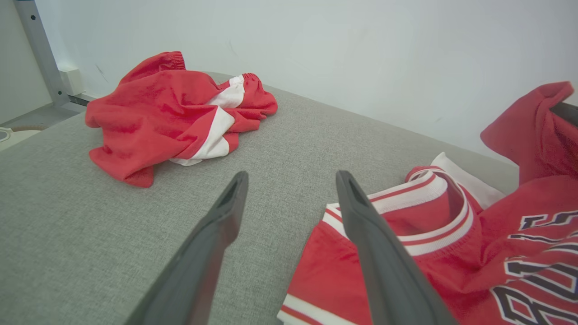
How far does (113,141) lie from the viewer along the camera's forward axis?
0.185 meters

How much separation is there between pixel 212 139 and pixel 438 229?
0.717 feet

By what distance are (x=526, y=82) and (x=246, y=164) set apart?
2.233 feet

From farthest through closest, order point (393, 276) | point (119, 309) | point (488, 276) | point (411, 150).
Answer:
point (411, 150) > point (488, 276) > point (119, 309) > point (393, 276)

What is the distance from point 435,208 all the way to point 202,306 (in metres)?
0.199

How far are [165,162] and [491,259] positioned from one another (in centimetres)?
30.1

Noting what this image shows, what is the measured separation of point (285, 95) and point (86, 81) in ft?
2.529

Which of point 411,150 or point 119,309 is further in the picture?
point 411,150

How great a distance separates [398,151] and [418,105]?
0.322 m

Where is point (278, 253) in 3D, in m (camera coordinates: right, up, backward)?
(-0.009, -0.065, -0.173)

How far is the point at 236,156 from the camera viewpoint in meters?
0.239

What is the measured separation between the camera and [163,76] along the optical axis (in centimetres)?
23.4

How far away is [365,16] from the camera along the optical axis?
18.86 inches

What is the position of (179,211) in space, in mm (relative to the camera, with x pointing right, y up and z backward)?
(-93, -33, -181)

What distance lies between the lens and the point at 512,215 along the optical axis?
0.643 ft

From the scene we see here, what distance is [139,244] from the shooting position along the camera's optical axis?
0.158m

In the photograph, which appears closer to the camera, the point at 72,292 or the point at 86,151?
the point at 72,292

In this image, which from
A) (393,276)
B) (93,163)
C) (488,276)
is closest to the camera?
(393,276)

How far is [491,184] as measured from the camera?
320 mm

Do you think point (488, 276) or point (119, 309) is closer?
point (119, 309)

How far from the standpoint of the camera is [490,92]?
0.505 metres

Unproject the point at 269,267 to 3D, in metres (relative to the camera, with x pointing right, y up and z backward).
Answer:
(-0.016, -0.073, -0.164)

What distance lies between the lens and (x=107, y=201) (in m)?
0.176
